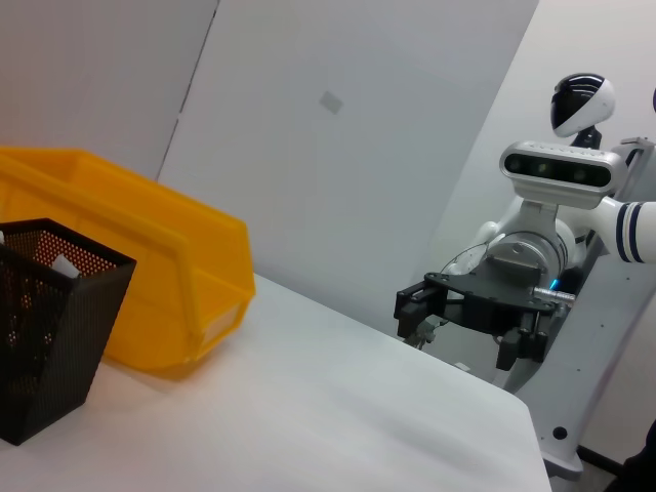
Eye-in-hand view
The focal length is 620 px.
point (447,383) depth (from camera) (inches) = 30.3
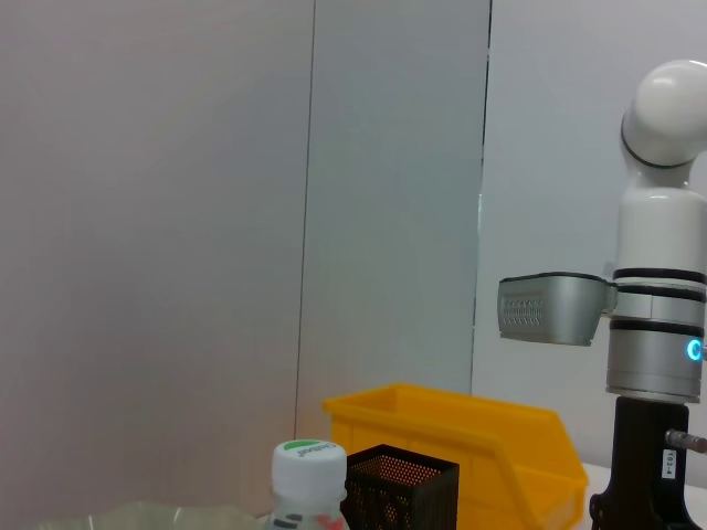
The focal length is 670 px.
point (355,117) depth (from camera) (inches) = 30.1
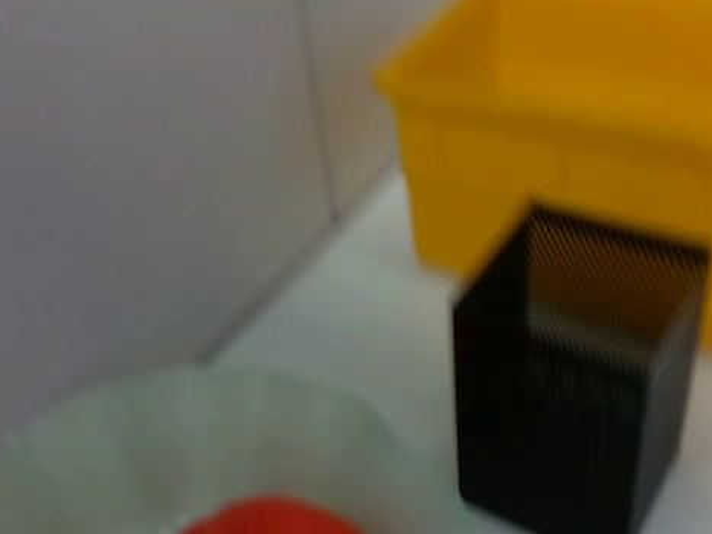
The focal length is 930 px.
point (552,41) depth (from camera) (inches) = 21.0
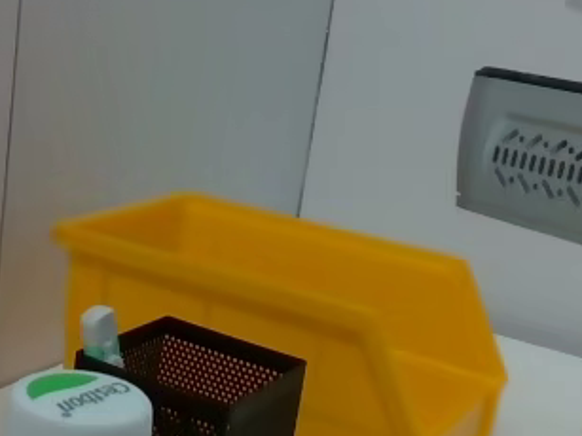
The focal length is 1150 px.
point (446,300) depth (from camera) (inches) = 25.8
